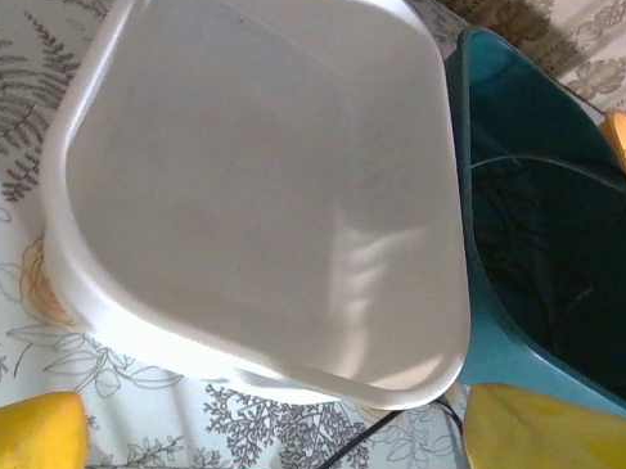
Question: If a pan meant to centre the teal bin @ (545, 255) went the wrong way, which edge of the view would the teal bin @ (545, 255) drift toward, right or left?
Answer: Right.

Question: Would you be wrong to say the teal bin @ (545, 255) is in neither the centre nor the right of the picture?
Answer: Yes.

